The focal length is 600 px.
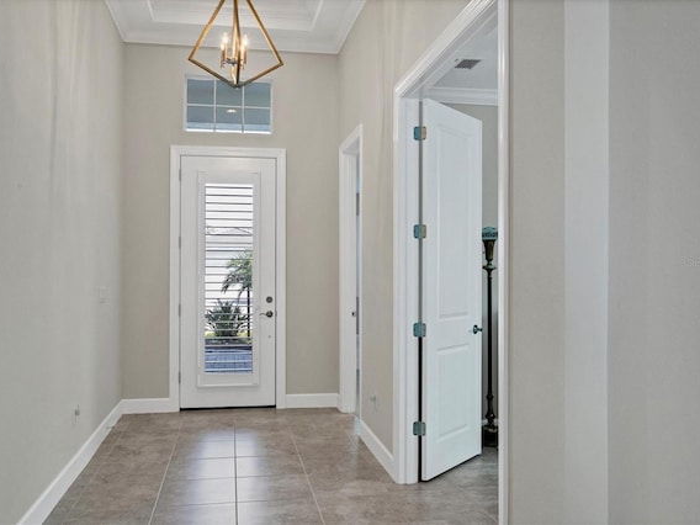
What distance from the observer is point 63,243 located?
3341 mm

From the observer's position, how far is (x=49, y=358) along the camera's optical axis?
10.1ft

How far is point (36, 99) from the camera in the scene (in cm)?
290

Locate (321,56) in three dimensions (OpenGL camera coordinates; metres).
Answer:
(-0.27, 1.94, -5.60)

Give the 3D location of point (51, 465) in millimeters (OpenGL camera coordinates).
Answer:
(-1581, -1072, -3117)

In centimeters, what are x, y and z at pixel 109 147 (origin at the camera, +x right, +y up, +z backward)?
(-189, 90, -462)

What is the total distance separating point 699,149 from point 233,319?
176 inches

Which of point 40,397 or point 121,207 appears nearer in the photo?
point 40,397

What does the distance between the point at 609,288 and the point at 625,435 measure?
0.39 m

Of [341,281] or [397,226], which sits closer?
[397,226]

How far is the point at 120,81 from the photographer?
5.07 m

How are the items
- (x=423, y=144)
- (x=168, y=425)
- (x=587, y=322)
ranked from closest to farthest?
(x=587, y=322)
(x=423, y=144)
(x=168, y=425)

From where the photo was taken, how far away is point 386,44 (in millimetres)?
3930

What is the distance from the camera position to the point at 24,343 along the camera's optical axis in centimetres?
271

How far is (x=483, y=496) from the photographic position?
3.34 meters

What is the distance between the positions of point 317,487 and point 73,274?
6.35ft

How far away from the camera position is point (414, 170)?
3.59 meters

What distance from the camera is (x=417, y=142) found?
359cm

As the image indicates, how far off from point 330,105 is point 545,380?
418 centimetres

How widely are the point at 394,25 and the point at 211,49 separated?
2.35 meters

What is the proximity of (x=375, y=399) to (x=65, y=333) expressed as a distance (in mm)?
2043

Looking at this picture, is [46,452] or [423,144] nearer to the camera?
[46,452]

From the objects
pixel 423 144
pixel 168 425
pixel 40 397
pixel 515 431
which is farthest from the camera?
pixel 168 425
